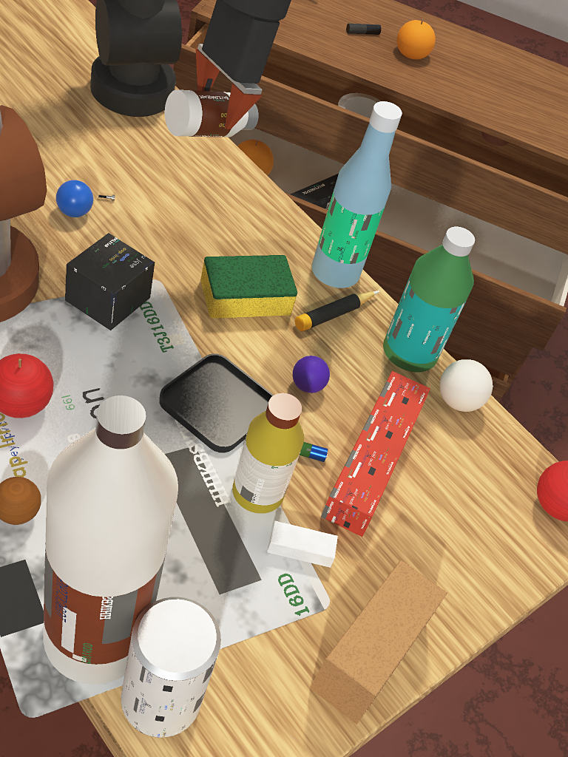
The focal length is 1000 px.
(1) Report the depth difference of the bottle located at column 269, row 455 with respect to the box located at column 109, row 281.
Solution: Just about -5.9 in.
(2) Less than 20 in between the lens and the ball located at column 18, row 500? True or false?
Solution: False
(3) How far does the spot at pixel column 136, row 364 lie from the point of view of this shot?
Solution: Maybe 41.3 in.
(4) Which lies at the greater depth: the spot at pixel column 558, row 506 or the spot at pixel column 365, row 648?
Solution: I'd go with the spot at pixel column 558, row 506.
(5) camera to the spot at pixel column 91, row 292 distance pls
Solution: It's about 41.3 in away.
